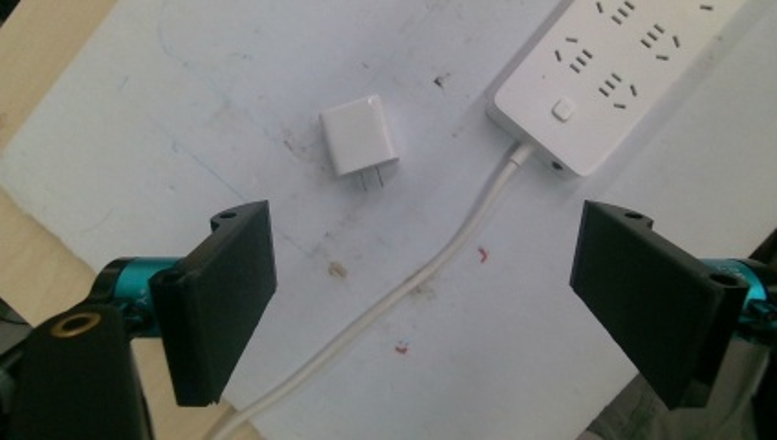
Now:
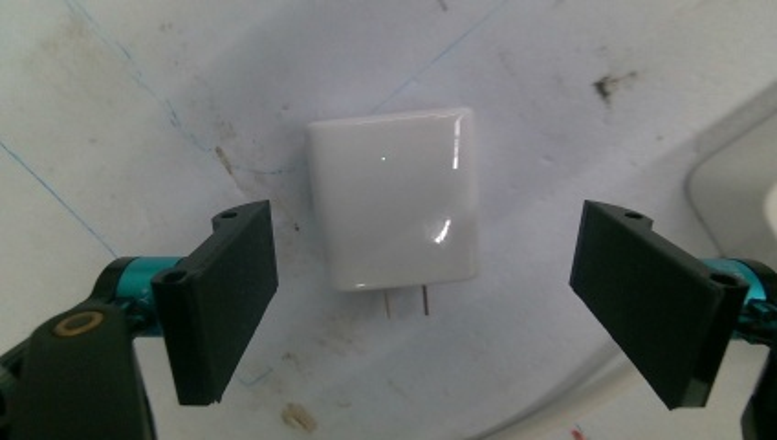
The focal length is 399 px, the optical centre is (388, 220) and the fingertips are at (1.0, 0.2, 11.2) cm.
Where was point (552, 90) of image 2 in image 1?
[418, 87]
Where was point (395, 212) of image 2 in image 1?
[356, 137]
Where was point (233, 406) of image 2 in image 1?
[304, 270]
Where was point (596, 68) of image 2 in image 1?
[432, 75]
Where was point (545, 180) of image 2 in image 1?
[425, 123]
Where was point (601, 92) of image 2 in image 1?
[438, 83]
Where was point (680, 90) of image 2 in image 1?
[470, 75]
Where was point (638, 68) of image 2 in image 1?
[449, 71]
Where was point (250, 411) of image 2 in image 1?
[312, 271]
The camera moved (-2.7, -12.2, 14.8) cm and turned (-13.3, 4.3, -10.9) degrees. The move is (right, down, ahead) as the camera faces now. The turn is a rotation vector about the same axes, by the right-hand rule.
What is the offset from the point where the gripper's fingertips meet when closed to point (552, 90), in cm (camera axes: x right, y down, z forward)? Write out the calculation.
Match in image 1: (418, 87)
Lens distortion: small
Corrected for the turn = (418, 87) rotated by (13.3, -4.3, 10.9) degrees = (426, -19)
Shift in x = 426 - 552 = -126 px
Pixels from centre = 426 - 388 = 38 px
Depth = (focal length * move right - pixels from centre * move ahead) / shift = (399 * (-2.7) - 38 * 14.8) / (-126) = (-1077.3 - 562.4) / (-126) = -1639.7 / (-126) = 13.0 cm
Right of the camera = (x - centre x) * depth / focal length = (552 - 388) * 13.0 / 399 = 5.3 cm
Down from the camera = (y - centre y) * depth / focal length = (90 - 220) * 13.0 / 399 = -4.2 cm
From the fingertips = (right, down, depth) - fingertips = (5.3, -4.2, 13.0) - (1.0, 0.2, 11.2) = (4.3, -4.4, 1.8) cm
Would closing now pinch that exact spot? no
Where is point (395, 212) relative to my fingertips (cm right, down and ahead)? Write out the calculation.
Match in image 1: (356, 137)
Lens distortion: small
Corrected for the turn = (356, 137) rotated by (13.3, -4.3, 10.9) degrees = (349, 25)
Shift in y = 25 - 212 = -187 px
Pixels from centre = 25 - 220 = -195 px
Depth = (focal length * move down - pixels from centre * move ahead) / shift = (399 * (-12.2) - (-195) * 14.8) / (-187) = (-4867.8 - (-2886)) / (-187) = -1981.8 / (-187) = 10.6 cm
Right of the camera = (x - centre x) * depth / focal length = (395 - 388) * 10.6 / 399 = 0.2 cm
Down from the camera = (y - centre y) * depth / focal length = (212 - 220) * 10.6 / 399 = -0.2 cm
From the fingertips = (right, down, depth) - fingertips = (0.2, -0.2, 10.6) - (1.0, 0.2, 11.2) = (-0.8, -0.4, -0.6) cm
Would closing now pinch that exact spot? yes
